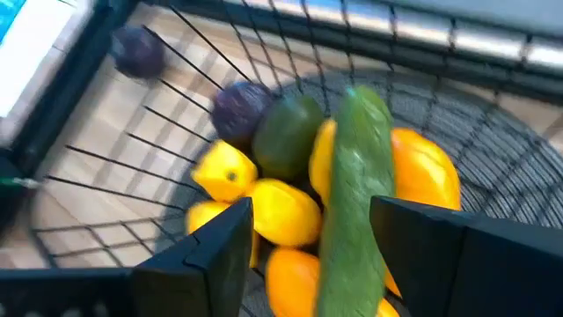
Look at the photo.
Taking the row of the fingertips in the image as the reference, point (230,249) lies below it.
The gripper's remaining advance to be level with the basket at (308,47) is 22.9 centimetres.
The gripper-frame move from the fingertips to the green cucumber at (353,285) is 2.4 centimetres to the right, 5.9 centimetres down and 2.1 centimetres forward.
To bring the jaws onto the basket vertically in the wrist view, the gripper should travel 6.0 centimetres up.
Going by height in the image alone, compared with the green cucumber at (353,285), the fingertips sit higher.
